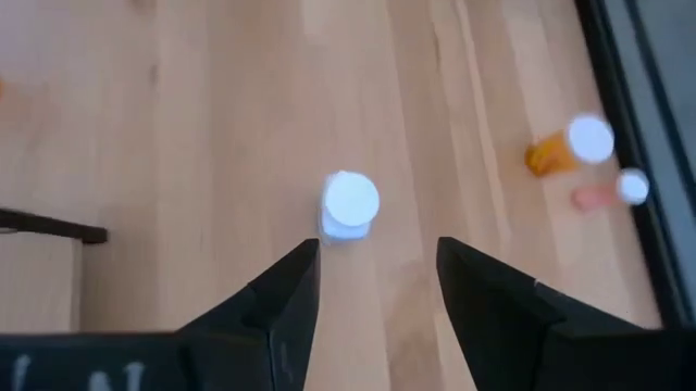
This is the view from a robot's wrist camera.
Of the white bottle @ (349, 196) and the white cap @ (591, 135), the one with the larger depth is the white cap.
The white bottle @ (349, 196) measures 0.042 m across.
